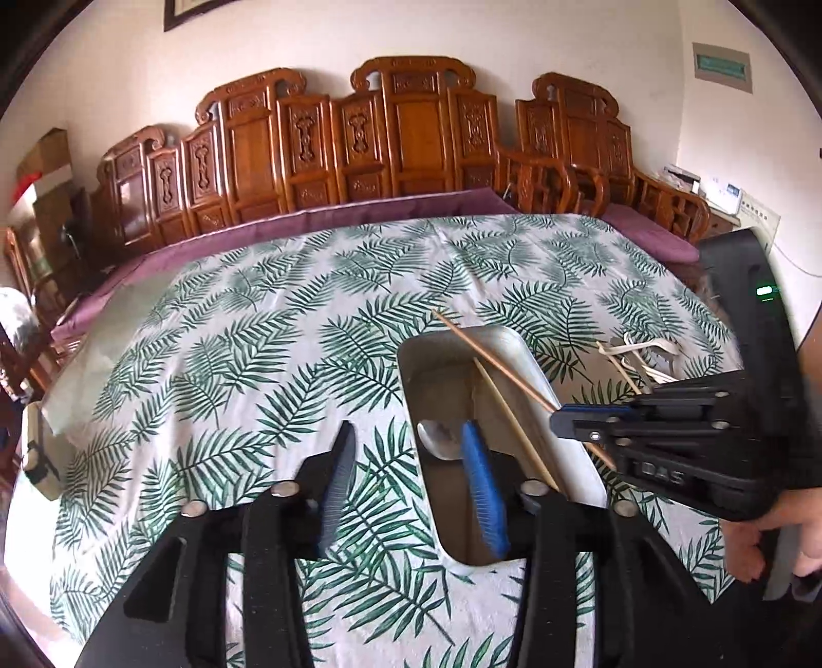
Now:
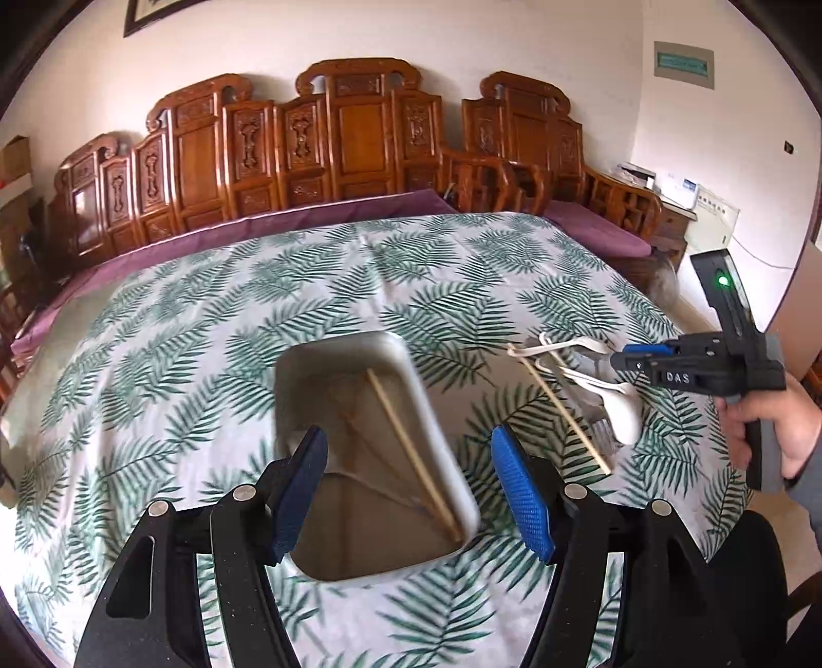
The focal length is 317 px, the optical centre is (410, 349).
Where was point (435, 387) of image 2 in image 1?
hidden
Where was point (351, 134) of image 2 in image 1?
[408, 131]
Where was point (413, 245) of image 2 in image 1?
[493, 244]
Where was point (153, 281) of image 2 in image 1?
[219, 269]
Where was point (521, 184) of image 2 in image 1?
[580, 187]
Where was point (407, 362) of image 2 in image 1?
[525, 355]
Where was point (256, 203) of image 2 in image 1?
[314, 197]
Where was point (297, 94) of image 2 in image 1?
[352, 89]
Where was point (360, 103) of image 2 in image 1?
[417, 100]
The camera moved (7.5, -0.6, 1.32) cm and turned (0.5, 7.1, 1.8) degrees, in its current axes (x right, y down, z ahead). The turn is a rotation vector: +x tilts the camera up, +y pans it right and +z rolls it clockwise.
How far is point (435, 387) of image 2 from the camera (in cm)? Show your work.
Same point in image 1: hidden, so can't triangulate
Depth by eye ≈ 32.6 cm
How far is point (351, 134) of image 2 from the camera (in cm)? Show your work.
Same point in image 1: (408, 131)
Lens distortion: too large to triangulate
Depth by eye ≈ 105.7 cm
